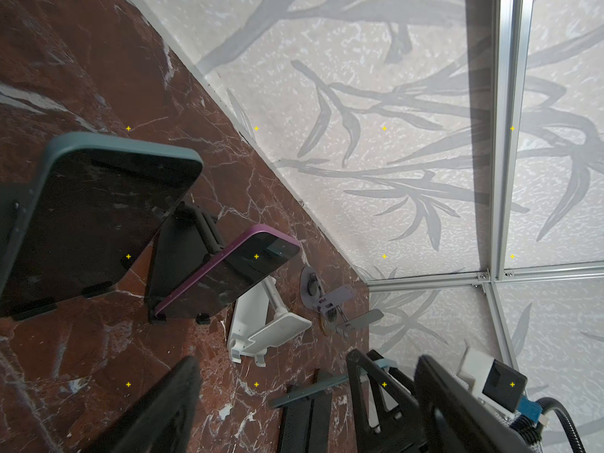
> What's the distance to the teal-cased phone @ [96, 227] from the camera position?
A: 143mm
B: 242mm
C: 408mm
A: 143mm
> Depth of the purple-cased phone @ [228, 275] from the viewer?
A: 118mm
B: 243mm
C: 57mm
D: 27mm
B: 243mm
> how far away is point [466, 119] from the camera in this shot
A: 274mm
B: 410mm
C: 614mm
B: 410mm
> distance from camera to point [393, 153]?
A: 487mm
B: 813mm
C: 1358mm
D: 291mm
A: 487mm
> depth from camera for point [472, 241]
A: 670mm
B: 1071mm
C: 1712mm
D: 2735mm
A: 670mm
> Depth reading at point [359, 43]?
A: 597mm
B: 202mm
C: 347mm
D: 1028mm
C: 347mm
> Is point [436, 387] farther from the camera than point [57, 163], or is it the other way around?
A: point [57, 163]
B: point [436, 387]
A: point [57, 163]
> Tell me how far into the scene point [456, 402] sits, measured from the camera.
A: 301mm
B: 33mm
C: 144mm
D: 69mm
D: 69mm
